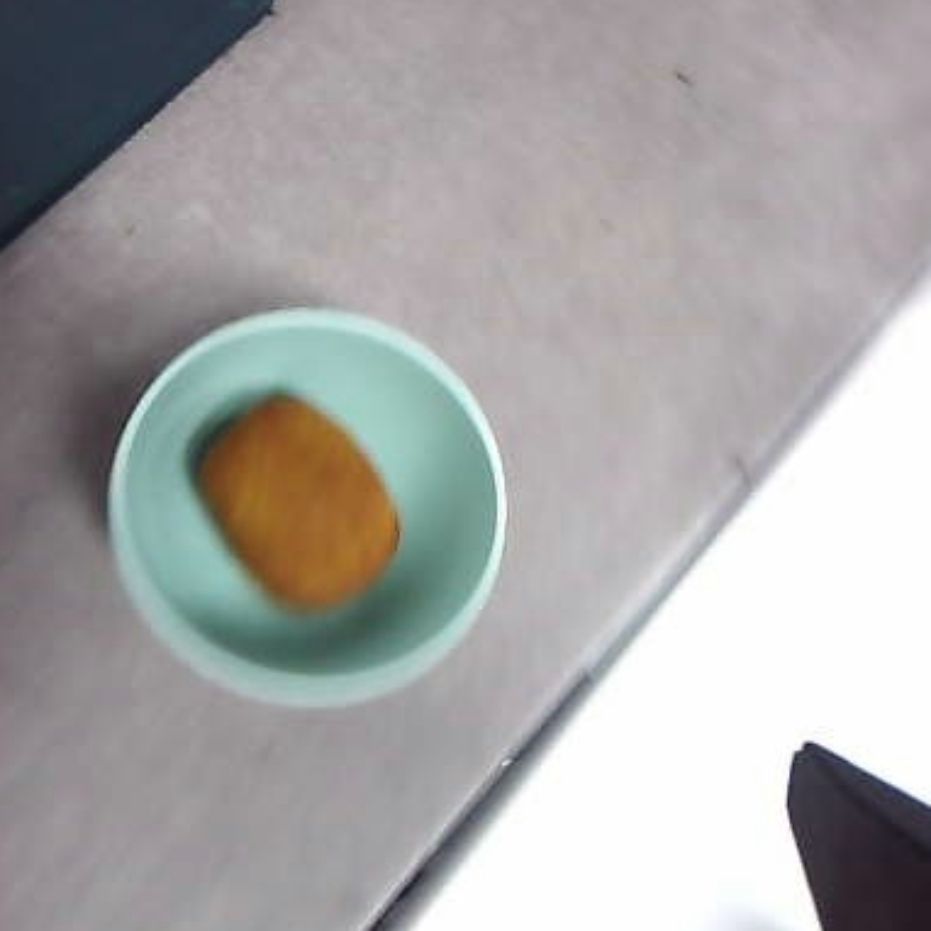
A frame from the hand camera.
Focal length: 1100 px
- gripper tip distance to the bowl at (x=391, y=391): 25.1 cm
